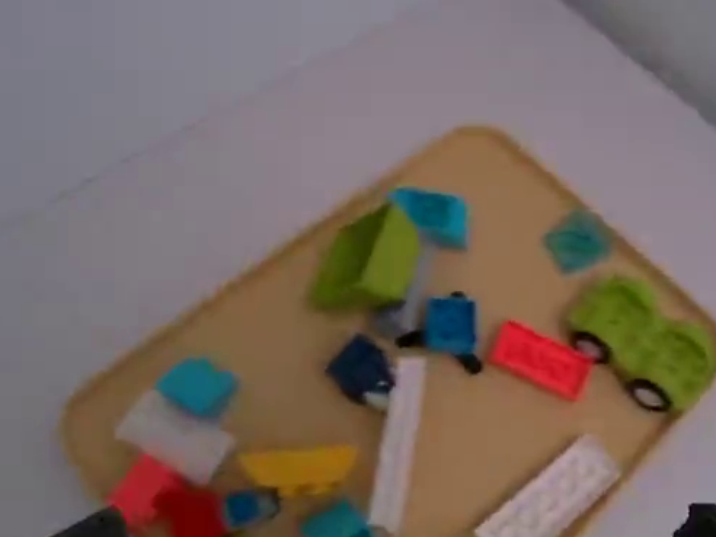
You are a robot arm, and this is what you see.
Q1. Whats the length of the red plate at [540, 361]
A1. 2.7 in

Q2. how far apart the red plate at [540, 361] and the turquoise block at [431, 214]
A2. 5.0 in

Q3. Which one is more distant from the lens: the wooden tray or the white studded plate at [552, 504]?
A3. the wooden tray

Q4. Can you estimate how far the wooden tray at [476, 160] is from the slender white railing at [398, 443]?
A4. 9.7 in

Q5. Which has the larger distance to the camera, the slender white railing or the red plate at [540, 361]?
A5. the red plate

